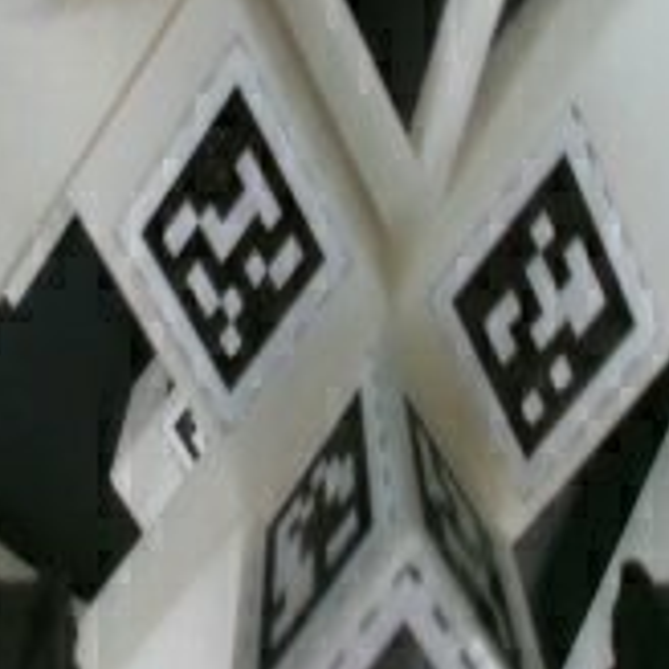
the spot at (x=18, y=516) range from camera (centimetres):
21.6
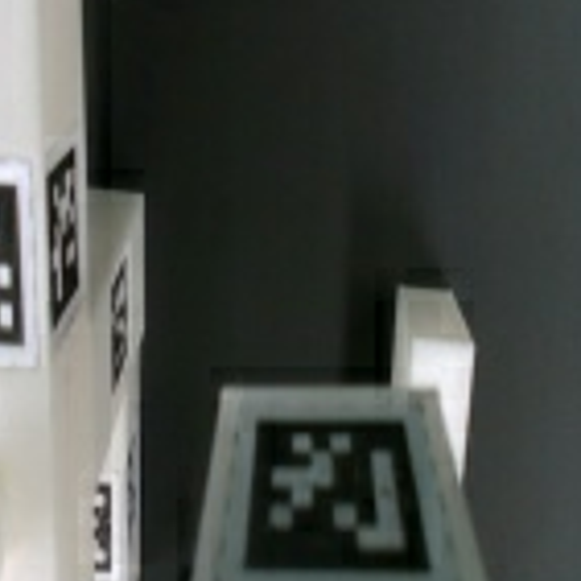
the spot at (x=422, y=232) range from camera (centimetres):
24.1
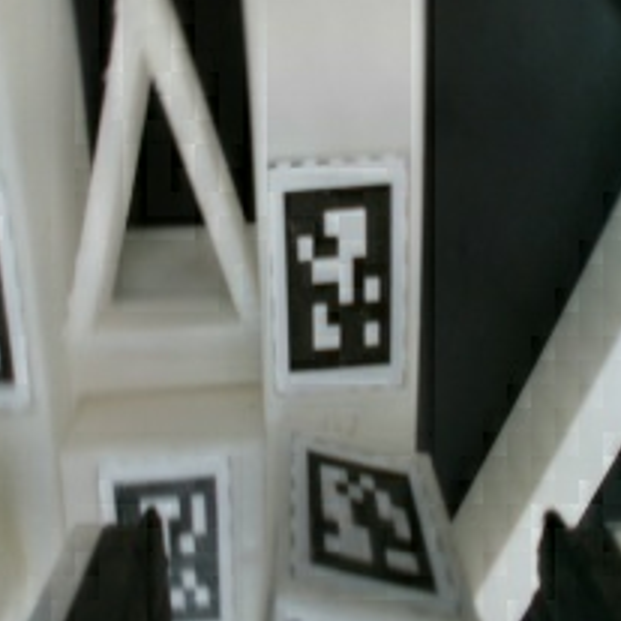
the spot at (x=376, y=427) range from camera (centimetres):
9.9
